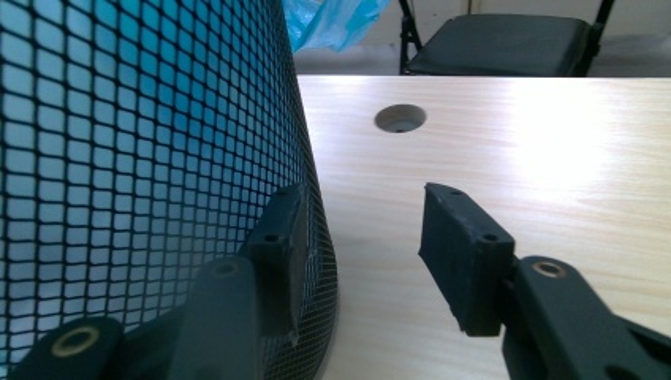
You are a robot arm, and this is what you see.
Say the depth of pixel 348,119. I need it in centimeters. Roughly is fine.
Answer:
Somewhere near 35 centimeters.
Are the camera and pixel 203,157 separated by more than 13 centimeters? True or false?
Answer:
false
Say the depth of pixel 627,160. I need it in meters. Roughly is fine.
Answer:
The camera is 0.25 meters from pixel 627,160.
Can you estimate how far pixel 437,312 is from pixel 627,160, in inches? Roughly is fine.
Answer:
Around 7 inches.
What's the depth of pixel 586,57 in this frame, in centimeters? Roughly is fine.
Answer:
Looks like 74 centimeters.
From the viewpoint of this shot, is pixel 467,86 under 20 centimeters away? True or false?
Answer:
false
